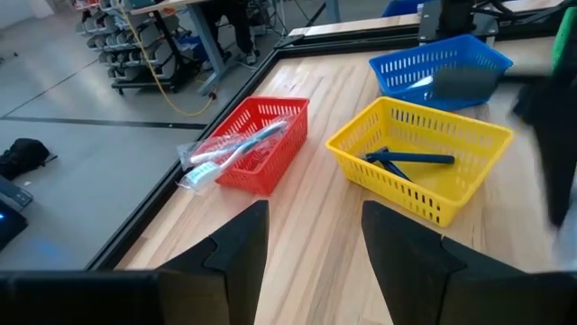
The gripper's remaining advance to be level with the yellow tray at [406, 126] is 26.0 cm.
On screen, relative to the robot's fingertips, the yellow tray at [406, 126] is higher.
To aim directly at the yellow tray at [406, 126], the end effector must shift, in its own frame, down.
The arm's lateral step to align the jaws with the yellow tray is 13.2 cm right.
